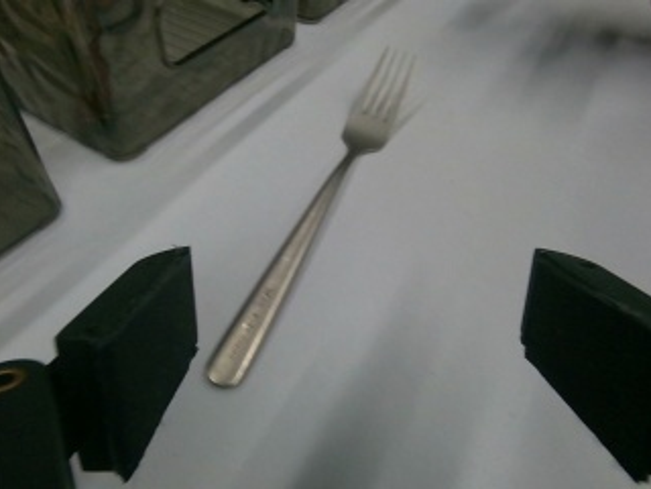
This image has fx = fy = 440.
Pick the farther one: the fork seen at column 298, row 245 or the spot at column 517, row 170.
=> the spot at column 517, row 170
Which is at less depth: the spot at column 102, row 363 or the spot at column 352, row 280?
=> the spot at column 102, row 363
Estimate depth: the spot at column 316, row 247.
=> about 0.186 meters
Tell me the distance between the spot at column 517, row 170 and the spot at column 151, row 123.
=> about 0.184 meters
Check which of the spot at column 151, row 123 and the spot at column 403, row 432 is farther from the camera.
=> the spot at column 151, row 123
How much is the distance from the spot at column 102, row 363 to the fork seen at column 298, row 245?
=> about 0.125 meters
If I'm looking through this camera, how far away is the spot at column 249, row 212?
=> about 0.194 meters
